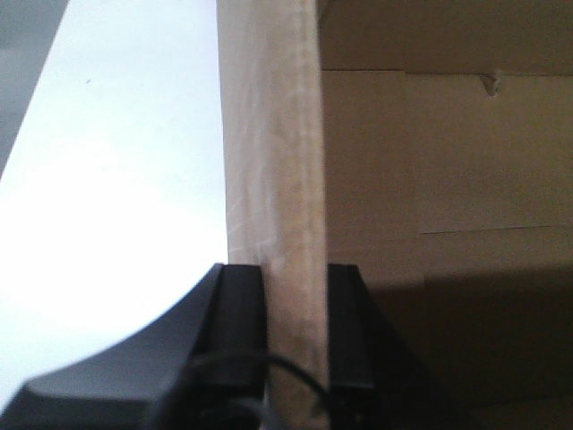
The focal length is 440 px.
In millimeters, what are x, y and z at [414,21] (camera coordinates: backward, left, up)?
(-302, -92, 118)

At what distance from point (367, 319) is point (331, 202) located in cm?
25.2

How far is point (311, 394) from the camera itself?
0.247ft

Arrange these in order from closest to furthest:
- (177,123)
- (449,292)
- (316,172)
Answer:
(316,172)
(449,292)
(177,123)

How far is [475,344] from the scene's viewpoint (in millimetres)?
337

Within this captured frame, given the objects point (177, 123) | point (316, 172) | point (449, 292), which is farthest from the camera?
point (177, 123)

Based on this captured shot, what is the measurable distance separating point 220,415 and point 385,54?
319 millimetres

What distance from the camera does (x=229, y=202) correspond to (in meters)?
0.317

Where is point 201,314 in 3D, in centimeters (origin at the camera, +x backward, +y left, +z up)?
(-8.4, 1.4, -2.3)

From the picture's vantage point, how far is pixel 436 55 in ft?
1.154

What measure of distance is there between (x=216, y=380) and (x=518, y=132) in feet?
1.285

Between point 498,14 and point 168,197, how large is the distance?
12.52 inches

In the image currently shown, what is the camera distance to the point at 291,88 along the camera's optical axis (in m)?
0.084

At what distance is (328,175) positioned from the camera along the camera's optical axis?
0.344 metres

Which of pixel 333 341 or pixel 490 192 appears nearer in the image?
pixel 333 341

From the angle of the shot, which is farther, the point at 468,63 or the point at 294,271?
the point at 468,63

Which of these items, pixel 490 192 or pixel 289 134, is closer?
pixel 289 134

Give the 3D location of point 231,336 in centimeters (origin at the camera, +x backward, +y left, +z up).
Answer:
(-8.4, 0.9, -2.7)

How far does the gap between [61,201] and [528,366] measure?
0.427m

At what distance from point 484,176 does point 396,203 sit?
0.272ft

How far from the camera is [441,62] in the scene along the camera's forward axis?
0.364m

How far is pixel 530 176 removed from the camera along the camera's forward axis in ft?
1.244

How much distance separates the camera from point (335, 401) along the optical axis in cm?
7.3
